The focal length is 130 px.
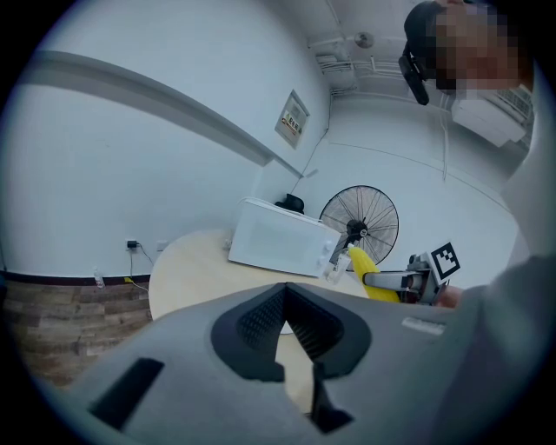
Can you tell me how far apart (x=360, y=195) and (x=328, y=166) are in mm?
897

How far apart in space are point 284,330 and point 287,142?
160.1cm

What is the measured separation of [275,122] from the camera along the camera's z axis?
1.12 metres

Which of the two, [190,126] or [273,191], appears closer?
[190,126]

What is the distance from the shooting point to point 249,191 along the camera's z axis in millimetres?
1419

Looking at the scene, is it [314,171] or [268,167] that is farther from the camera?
[314,171]

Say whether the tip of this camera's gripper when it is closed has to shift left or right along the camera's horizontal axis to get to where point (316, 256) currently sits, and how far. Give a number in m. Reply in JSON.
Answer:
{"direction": "right", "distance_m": 0.159}

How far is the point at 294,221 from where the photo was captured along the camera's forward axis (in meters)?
0.51

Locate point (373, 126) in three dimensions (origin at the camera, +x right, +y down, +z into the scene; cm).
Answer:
(132.0, -133.1, 138.0)

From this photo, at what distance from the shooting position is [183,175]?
0.85 meters

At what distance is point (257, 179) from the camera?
143.5 centimetres

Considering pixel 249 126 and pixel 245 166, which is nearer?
pixel 249 126

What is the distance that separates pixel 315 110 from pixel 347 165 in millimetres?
898

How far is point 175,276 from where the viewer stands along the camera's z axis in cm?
30.9

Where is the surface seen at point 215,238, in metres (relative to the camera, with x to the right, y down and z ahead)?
(-0.341, 0.095, 0.650)

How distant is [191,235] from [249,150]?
3.361 ft

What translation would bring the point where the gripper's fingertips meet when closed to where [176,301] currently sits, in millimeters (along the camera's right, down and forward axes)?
(-262, 145, 132)

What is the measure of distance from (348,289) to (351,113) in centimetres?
236.0

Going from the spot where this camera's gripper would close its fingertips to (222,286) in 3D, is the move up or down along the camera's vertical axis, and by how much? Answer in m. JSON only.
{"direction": "down", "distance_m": 0.152}

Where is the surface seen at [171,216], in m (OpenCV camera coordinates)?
(-0.882, -0.030, 0.886)

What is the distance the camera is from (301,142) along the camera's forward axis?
1.55m

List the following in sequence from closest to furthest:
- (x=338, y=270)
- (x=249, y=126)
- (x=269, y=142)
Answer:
(x=338, y=270), (x=249, y=126), (x=269, y=142)

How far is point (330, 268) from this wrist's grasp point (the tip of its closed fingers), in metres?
0.81

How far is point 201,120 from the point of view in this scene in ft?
2.56

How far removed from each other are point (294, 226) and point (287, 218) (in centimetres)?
4.7

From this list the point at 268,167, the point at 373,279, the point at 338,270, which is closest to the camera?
the point at 373,279

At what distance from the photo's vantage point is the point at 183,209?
0.95 m
